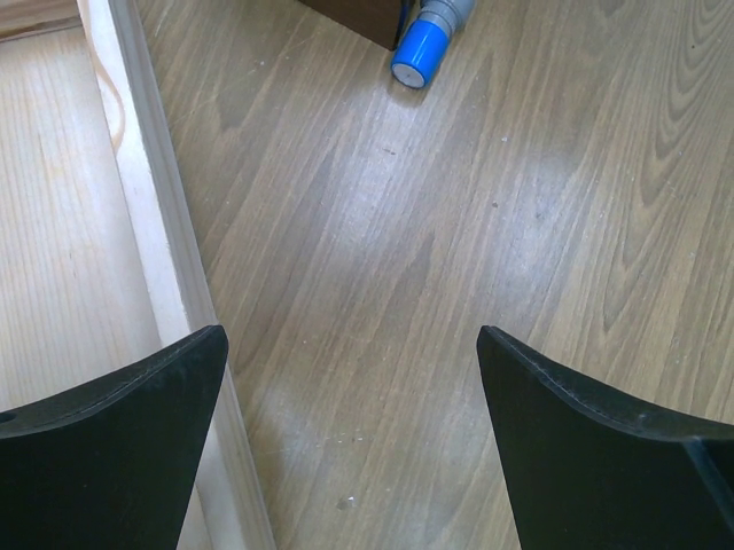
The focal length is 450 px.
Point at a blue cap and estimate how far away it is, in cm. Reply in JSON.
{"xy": [424, 46], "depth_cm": 27.6}
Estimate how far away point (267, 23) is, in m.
0.30
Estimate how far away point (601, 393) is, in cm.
8.8
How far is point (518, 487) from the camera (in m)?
0.11
